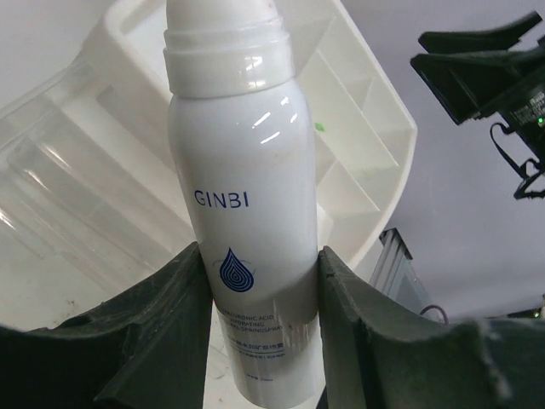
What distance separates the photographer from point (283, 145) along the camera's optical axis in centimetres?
9.9

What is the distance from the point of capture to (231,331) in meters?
0.13

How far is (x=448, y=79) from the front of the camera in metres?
0.36

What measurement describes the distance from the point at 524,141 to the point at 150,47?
39.0 centimetres

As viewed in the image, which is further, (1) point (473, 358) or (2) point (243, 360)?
(2) point (243, 360)

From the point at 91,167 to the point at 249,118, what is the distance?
0.35 m

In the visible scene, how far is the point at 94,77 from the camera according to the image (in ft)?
0.83

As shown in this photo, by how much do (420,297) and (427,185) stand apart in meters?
0.29

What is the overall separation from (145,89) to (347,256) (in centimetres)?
18.5

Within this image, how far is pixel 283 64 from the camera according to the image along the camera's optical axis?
96 millimetres

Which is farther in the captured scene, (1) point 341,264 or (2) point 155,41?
(2) point 155,41

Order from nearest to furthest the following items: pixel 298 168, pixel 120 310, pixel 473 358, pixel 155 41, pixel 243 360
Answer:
pixel 473 358 < pixel 120 310 < pixel 298 168 < pixel 243 360 < pixel 155 41

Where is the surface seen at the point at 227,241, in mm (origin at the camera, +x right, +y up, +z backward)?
(-13, -11, -111)

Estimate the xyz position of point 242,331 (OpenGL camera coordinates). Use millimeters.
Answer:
(-11, -45, -130)

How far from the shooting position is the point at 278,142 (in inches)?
3.86

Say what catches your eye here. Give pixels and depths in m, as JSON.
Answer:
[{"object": "organizer", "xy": [343, 145], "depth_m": 0.322}, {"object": "bottle", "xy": [245, 170], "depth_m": 0.099}]

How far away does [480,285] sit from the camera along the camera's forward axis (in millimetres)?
816

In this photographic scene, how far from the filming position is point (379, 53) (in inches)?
25.24
